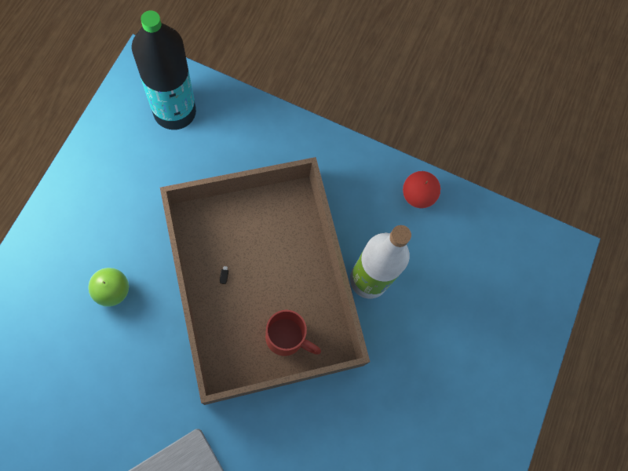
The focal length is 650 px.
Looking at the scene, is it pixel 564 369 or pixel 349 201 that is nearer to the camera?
pixel 349 201

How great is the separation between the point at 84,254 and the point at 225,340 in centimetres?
31.6

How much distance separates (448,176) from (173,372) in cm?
67.1

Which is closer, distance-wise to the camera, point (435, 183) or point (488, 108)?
point (435, 183)

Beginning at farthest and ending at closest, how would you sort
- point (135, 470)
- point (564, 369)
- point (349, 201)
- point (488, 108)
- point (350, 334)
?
1. point (488, 108)
2. point (564, 369)
3. point (349, 201)
4. point (350, 334)
5. point (135, 470)

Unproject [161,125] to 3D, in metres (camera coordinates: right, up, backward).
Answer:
(-0.310, 0.224, -1.319)

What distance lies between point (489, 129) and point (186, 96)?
1519 mm

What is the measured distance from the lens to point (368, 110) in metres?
2.43

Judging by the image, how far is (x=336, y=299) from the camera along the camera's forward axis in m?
1.25

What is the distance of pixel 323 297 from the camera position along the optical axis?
1.25m

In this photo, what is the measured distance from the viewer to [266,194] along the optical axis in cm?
129.7

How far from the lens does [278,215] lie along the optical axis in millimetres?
1286

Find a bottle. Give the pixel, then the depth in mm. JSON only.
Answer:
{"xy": [164, 72], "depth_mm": 1117}

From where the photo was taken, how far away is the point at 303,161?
1.25m

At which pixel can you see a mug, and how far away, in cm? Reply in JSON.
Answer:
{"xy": [288, 334], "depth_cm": 121.6}

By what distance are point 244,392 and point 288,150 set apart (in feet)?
1.64

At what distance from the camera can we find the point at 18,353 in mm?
1174

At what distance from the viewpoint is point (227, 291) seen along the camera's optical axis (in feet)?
4.05

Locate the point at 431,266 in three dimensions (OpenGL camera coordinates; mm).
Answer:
(232, -61, -1284)
